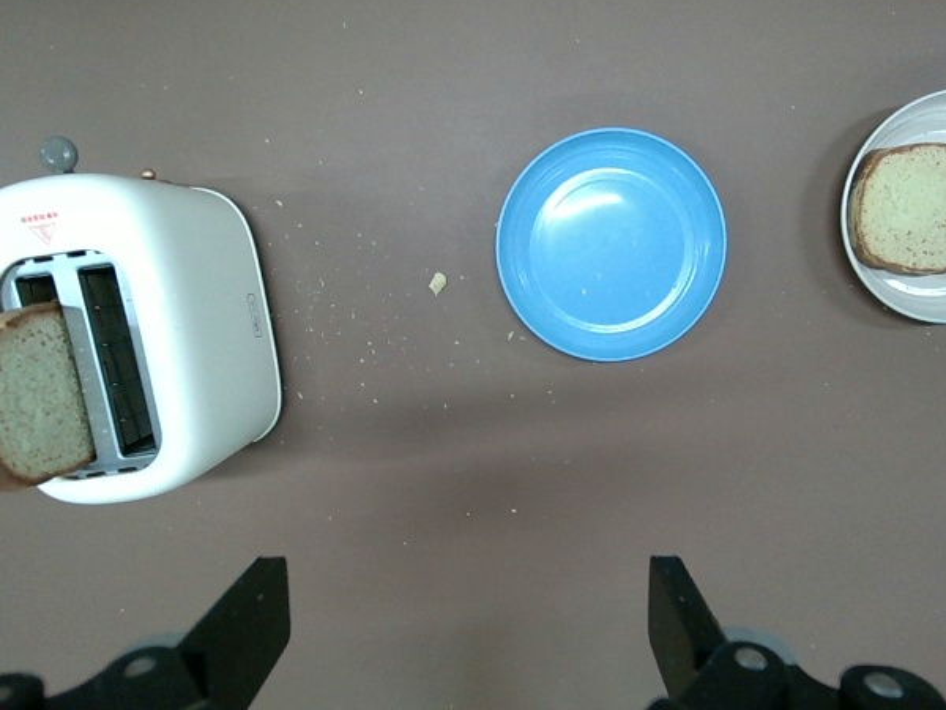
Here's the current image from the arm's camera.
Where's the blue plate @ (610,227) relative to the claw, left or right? Right
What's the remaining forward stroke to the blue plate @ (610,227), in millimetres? Approximately 387 mm
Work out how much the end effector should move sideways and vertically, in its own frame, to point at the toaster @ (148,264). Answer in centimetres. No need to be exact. Left 22 cm, up 9 cm
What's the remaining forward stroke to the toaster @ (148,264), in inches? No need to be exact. Approximately 9 in
